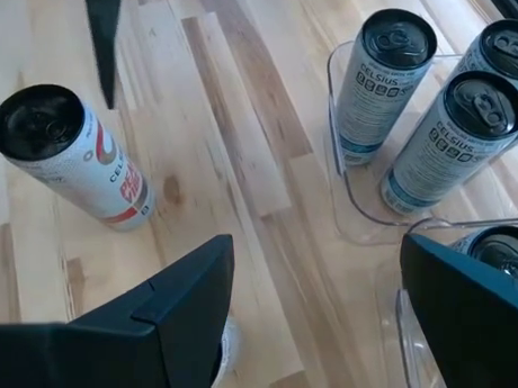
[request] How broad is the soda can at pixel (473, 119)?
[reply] approx. 53mm
